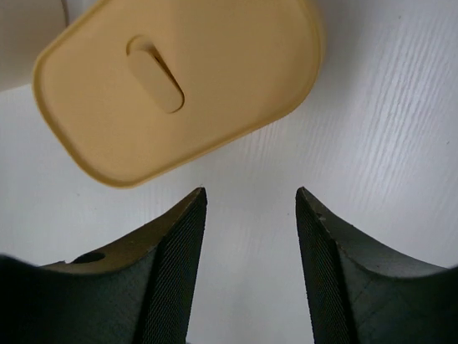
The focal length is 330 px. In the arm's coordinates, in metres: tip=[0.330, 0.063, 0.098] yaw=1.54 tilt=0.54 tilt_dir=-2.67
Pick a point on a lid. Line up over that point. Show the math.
Lid: at (201, 50)
Spot straight below the gripper: (285, 127)
Offset right in the image ≈ -0.037 m
Offset up in the image ≈ 0.056 m
Image right, in the arm's axes = (cos(yaw), sin(yaw)) = (cos(1.54), sin(1.54)) = (0.031, 1.000)
Image up, in the arm's axes = (-sin(yaw), cos(yaw)) = (-1.000, 0.031)
Move = offset right * image right + offset up * image up = -0.037 * (0.031, 1.000) + 0.056 * (-1.000, 0.031) = (-0.057, -0.035) m
Goal = tip + move = (0.330, 0.063) + (-0.057, -0.035) = (0.273, 0.028) m
Distance to move = sqrt((-0.057)^2 + (-0.035)^2) = 0.067 m
Lined up to begin with (within 0.02 m)? 0.067 >= 0.02, so no
